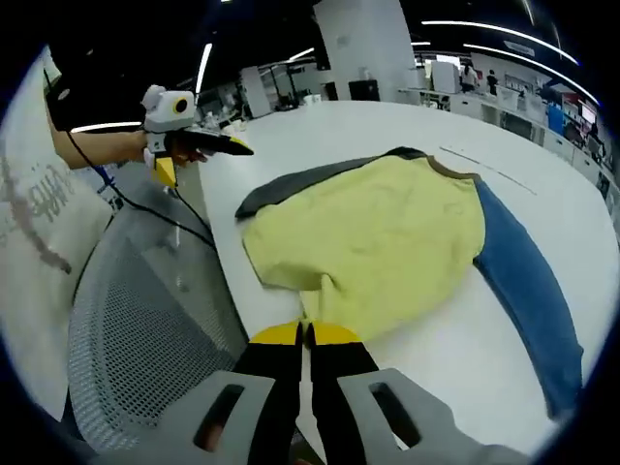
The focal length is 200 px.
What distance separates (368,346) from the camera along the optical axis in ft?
0.52

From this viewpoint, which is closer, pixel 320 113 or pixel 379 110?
pixel 379 110

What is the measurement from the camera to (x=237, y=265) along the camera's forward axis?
0.918 ft

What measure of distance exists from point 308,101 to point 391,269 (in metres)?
1.70

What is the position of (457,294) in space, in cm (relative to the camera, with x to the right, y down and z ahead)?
(16.1, 6.5, 16.5)

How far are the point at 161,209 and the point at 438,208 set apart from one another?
0.46 meters

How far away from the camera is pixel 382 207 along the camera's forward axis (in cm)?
29.1

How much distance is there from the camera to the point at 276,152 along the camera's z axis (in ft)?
2.06

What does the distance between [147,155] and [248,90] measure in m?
7.85

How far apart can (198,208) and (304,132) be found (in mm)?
520

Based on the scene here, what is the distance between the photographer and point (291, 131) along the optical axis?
2.709 ft

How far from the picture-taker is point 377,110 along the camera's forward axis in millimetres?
850

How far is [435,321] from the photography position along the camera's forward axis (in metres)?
0.15

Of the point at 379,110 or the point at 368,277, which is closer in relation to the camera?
the point at 368,277

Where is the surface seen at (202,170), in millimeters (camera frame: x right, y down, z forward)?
(-414, -250, 731)

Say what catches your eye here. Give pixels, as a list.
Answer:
- blue sleeve (528, 286)
- mesh chair (136, 349)

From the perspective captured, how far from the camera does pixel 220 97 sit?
208.74 inches

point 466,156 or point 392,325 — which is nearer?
point 392,325
